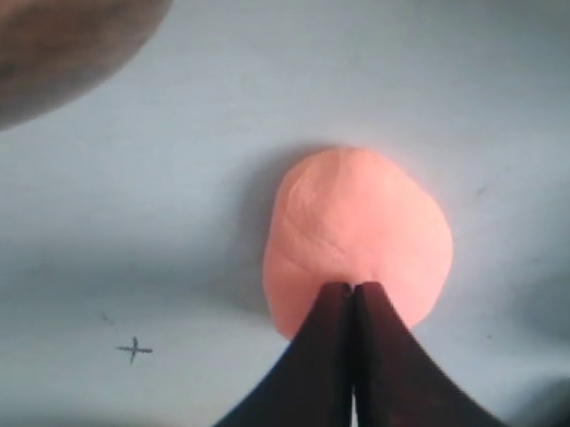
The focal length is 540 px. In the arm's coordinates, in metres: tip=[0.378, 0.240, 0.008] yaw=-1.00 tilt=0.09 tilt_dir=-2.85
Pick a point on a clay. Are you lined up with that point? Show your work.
Clay: pixel (353, 221)
Spot straight below the gripper: (355, 249)
Gap right in the image: about -0.001 m
Gap up in the image: about 0.017 m
Image right, in the arm's axes = (cos(yaw), sin(yaw)) = (cos(-1.00), sin(-1.00)) = (0.540, -0.841)
Image up, in the arm's axes = (-sin(yaw), cos(yaw)) = (0.841, 0.540)
Move = gap right * image right + gap up * image up = -0.001 * (0.540, -0.841) + 0.017 * (0.841, 0.540) = (0.014, 0.010) m
Goal = tip + move = (0.378, 0.240) + (0.014, 0.010) = (0.392, 0.250) m
Distance to move = sqrt(0.014^2 + 0.010^2) = 0.017 m
Lined up (within 0.02 m)? 0.017 < 0.02, so yes
